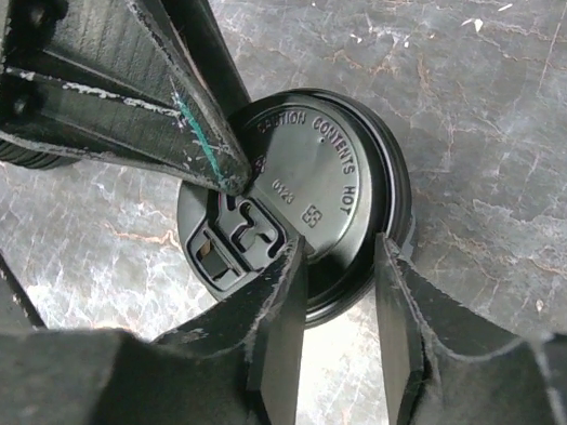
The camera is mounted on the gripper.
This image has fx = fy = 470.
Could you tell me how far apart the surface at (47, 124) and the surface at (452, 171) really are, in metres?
0.185 m
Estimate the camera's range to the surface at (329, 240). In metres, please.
0.154 m
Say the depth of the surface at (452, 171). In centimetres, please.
24.1 cm
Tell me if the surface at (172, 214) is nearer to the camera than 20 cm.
no
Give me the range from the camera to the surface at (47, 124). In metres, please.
0.159 m
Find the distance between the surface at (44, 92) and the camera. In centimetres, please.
15.5 cm
